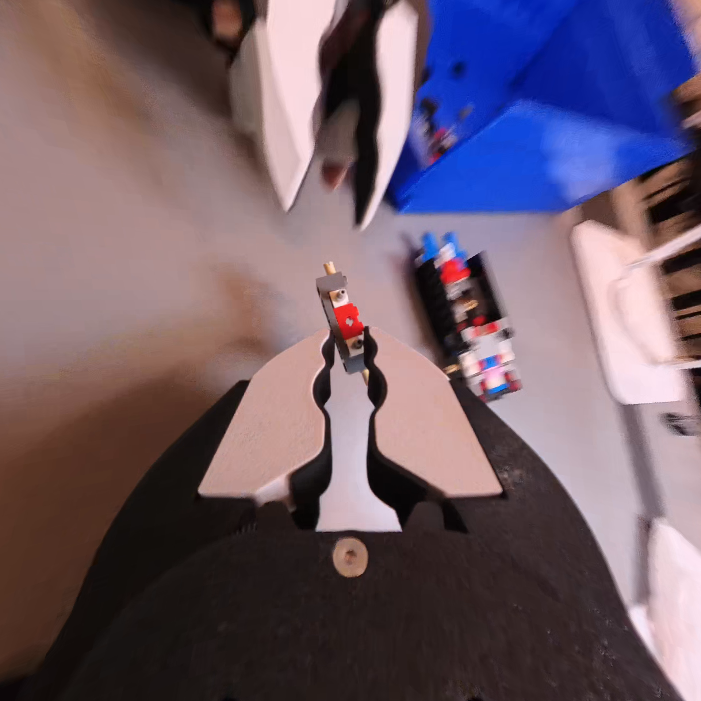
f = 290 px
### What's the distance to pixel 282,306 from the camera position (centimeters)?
17.9

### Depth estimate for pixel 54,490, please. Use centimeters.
11.8

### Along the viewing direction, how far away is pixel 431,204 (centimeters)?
23.7

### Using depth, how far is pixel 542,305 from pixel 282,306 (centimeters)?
26.9

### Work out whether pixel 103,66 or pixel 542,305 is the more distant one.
pixel 542,305

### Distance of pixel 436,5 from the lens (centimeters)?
27.2

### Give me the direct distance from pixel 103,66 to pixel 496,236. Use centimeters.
31.7

